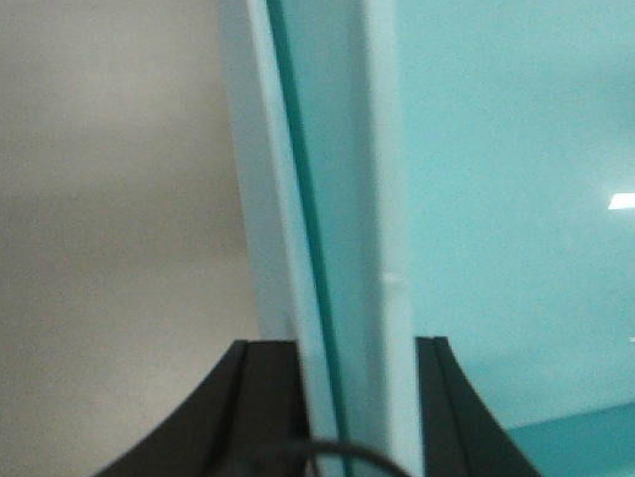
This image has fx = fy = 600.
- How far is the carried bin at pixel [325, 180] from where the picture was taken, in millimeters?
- 96 millimeters.
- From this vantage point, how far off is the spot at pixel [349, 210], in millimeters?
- I'd estimate 83 millimeters.
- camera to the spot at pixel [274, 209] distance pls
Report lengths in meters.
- About 0.122 meters.
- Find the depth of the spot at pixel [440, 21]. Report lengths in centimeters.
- I'd say 19.2 centimeters.
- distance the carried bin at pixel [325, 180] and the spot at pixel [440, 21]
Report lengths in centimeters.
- I'd say 12.0 centimeters.
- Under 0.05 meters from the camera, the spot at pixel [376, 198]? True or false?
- False
